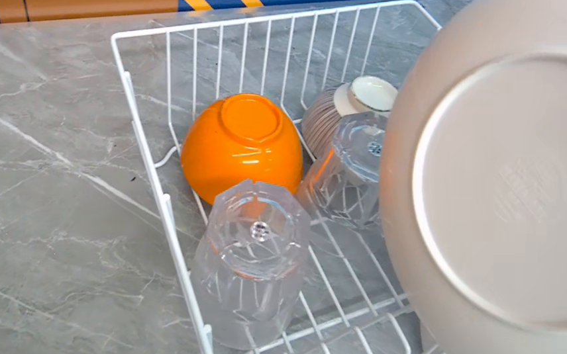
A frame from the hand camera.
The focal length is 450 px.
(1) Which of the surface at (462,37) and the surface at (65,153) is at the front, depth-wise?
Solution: The surface at (462,37).
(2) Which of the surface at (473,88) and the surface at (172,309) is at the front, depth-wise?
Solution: The surface at (473,88).
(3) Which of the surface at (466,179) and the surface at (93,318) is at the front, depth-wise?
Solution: The surface at (466,179).
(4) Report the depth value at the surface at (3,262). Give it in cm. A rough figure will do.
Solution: Approximately 34 cm.
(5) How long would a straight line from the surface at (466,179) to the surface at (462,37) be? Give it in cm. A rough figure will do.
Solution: Approximately 6 cm.
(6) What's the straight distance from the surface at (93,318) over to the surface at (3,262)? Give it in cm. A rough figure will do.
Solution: Approximately 9 cm.
